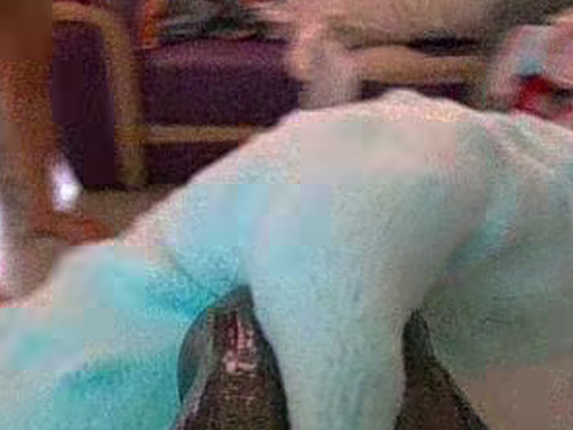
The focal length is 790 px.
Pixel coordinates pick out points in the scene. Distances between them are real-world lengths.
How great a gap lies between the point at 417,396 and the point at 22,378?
67 millimetres

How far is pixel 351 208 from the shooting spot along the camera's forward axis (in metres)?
0.085

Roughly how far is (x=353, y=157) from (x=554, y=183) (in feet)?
0.159

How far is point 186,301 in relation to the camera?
11.4 centimetres

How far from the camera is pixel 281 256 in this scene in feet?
0.268

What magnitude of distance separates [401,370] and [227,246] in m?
0.040

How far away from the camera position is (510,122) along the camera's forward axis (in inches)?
5.65

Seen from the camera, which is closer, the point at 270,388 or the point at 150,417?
the point at 270,388

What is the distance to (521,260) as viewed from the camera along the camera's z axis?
0.399 feet

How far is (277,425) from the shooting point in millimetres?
67

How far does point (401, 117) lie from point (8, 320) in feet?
0.248

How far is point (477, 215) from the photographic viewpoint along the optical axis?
0.106 meters

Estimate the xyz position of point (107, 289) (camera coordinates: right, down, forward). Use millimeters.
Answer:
(-29, 12, 124)

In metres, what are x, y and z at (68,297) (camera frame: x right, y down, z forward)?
(-0.036, 0.014, 0.128)

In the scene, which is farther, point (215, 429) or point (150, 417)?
point (150, 417)

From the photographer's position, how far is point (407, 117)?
0.115 m

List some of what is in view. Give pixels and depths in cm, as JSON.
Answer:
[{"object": "fabric", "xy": [430, 219], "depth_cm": 9.0}]
